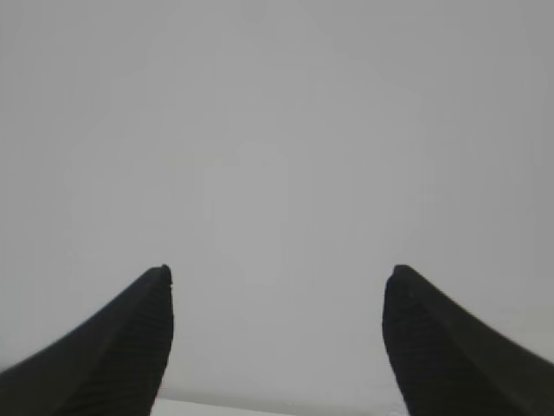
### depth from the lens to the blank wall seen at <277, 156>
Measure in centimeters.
43.5 centimeters.

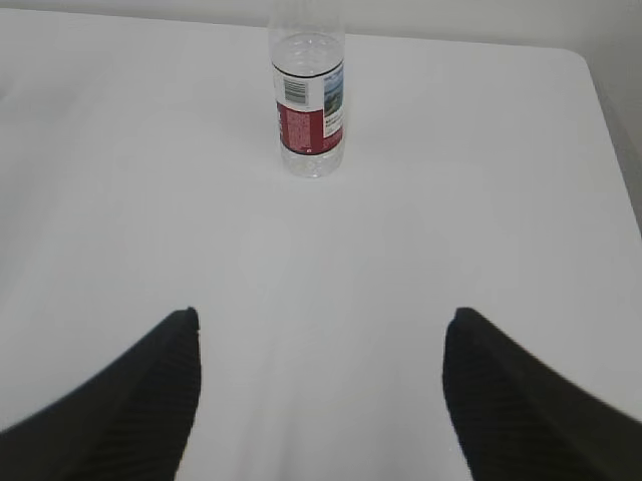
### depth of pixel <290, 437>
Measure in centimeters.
32.2 centimeters.

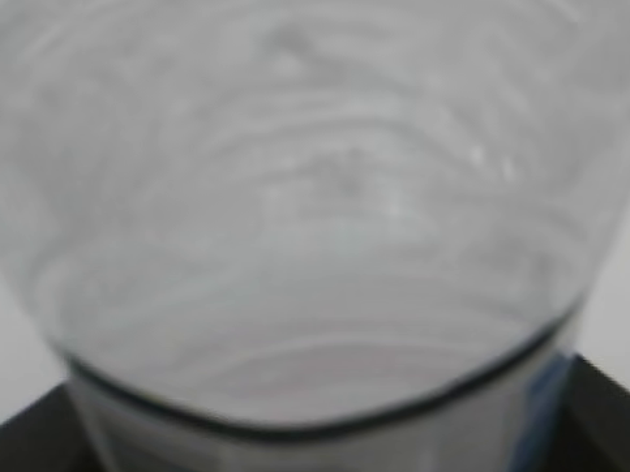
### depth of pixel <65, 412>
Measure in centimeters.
8.3 centimeters.

